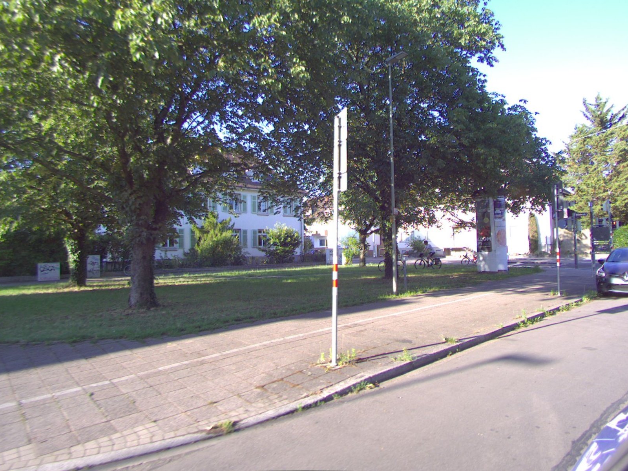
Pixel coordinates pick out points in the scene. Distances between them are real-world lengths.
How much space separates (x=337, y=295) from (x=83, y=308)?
271 inches

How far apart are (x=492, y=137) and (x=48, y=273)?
2555cm

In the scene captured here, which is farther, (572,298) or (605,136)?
(605,136)

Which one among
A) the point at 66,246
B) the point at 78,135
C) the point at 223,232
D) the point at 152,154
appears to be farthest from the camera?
the point at 223,232

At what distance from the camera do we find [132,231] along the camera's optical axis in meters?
9.29

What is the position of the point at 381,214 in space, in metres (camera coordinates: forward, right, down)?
(17.14, 2.96, -0.89)

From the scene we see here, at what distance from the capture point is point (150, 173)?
9230mm

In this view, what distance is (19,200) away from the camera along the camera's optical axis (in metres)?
13.1

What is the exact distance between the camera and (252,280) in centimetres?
1994

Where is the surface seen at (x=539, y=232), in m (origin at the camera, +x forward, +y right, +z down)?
(46.07, 26.31, -0.36)

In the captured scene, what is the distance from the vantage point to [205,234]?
109ft

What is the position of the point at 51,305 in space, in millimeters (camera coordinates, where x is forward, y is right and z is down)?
(11073, -7553, 1931)

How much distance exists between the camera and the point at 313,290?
13.1m

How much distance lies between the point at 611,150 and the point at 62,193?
53.7 m

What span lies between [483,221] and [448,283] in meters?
6.43

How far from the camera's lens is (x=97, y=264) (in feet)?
84.1

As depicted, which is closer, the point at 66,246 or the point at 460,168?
the point at 460,168

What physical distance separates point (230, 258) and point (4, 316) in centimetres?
2388

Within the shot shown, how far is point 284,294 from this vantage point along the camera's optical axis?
12.2 meters

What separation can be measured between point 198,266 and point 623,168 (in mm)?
43488

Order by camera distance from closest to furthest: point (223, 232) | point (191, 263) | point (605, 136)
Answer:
point (223, 232) → point (191, 263) → point (605, 136)

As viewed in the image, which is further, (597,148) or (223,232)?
(597,148)

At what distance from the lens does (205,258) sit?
3220 centimetres
